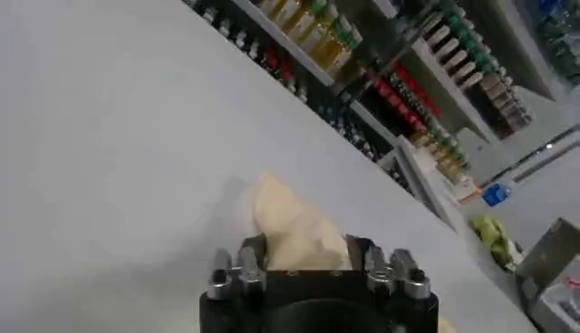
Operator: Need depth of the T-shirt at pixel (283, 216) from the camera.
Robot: Approximately 28.1 cm
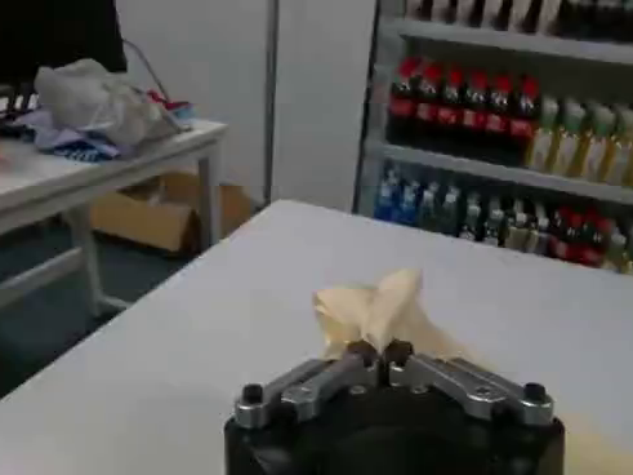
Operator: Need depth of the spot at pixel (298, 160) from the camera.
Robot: Approximately 215.6 cm
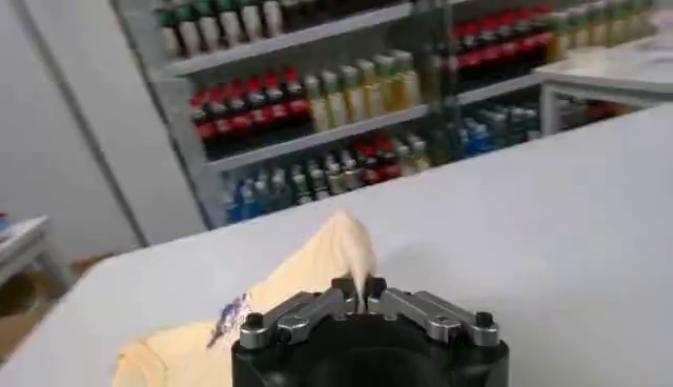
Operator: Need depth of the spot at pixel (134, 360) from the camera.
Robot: Approximately 34.0 cm
